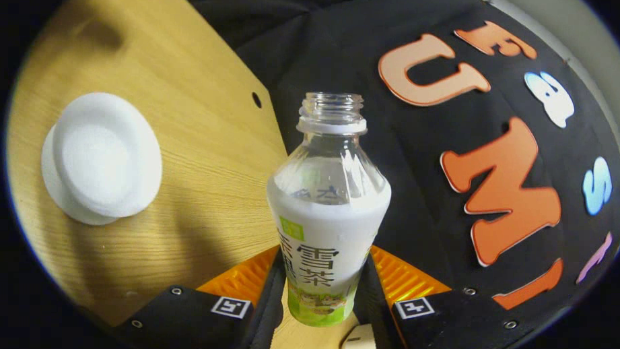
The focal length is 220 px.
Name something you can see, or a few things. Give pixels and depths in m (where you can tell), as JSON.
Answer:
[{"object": "teacup", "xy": [105, 155]}, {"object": "bottle", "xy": [328, 203], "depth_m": 0.081}]

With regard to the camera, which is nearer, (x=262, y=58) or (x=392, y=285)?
(x=392, y=285)

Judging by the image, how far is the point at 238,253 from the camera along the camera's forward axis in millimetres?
258

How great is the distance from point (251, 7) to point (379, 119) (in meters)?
0.66

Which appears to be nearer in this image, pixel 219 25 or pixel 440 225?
pixel 440 225

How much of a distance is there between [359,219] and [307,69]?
2.424 feet

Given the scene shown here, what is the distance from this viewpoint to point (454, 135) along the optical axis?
472mm

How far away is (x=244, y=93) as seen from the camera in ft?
1.76

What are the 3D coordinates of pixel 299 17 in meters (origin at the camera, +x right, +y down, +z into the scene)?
(-0.054, -0.725, 0.672)

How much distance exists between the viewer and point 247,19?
600mm

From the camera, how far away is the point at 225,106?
0.41 m

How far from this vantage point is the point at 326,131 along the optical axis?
8.4cm

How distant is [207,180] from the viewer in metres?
0.27

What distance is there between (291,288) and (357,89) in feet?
2.06

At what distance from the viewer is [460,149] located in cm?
45.9

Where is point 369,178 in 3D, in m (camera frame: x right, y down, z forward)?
(0.025, 0.002, 0.088)

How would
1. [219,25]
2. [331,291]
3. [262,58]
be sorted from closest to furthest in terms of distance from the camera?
[331,291] < [219,25] < [262,58]

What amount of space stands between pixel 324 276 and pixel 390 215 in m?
0.45
